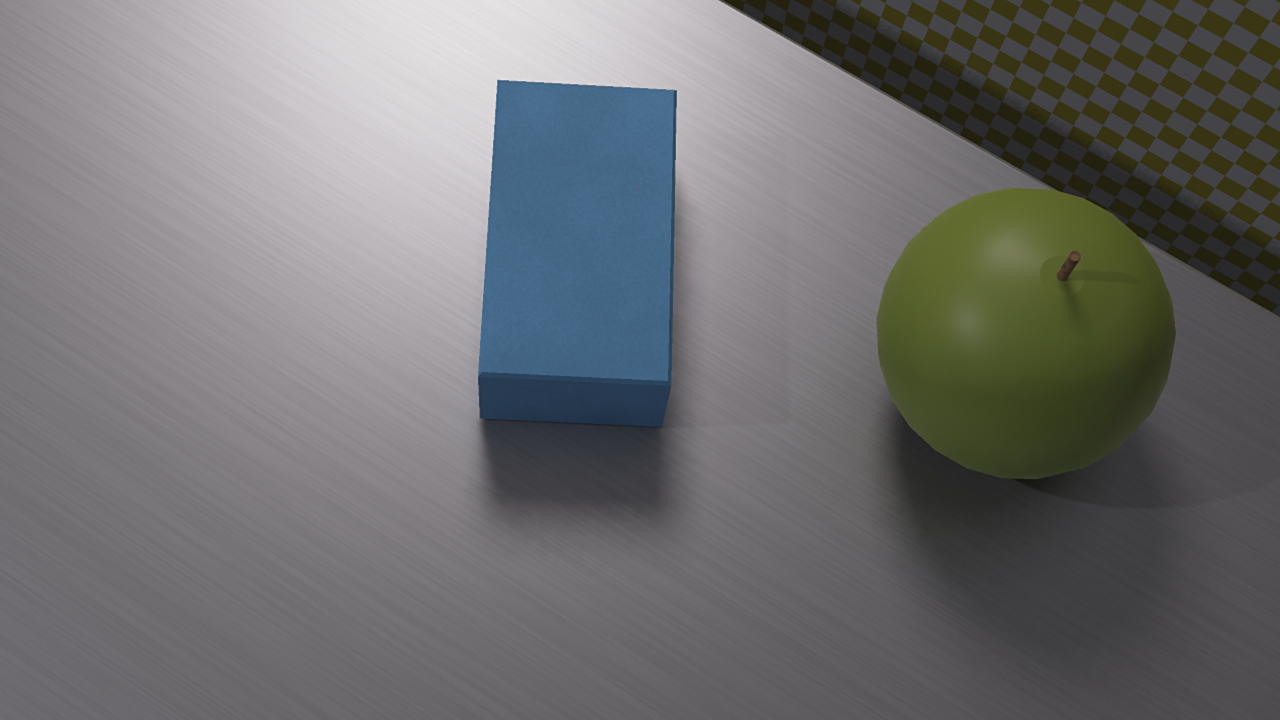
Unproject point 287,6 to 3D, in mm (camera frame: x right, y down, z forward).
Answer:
(-96, -96, 478)

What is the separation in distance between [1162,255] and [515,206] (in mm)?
174

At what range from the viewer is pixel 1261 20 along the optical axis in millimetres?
764

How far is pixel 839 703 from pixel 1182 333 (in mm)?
136

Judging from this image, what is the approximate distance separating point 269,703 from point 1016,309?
19.2 centimetres

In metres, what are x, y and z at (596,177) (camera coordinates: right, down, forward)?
(-0.011, -0.045, 0.432)

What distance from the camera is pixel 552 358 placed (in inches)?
16.24

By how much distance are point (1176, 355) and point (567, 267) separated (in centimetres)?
16.2

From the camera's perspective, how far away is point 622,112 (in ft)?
1.44

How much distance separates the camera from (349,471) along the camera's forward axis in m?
0.43

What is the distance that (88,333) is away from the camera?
0.44 metres

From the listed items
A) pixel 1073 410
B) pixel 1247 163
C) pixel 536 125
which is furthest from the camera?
pixel 1247 163

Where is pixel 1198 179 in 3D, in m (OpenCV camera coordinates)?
(0.277, -0.090, 0.875)

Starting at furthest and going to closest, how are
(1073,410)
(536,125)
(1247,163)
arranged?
(1247,163) → (536,125) → (1073,410)

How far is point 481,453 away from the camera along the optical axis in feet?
1.42

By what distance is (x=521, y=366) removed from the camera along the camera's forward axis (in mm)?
411

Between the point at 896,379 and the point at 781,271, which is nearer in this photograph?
the point at 896,379

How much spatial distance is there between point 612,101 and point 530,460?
0.09 metres

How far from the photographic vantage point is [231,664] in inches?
16.11

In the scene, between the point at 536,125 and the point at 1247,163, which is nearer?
the point at 536,125

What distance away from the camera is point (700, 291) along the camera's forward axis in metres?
0.45

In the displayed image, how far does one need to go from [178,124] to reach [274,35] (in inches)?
1.43
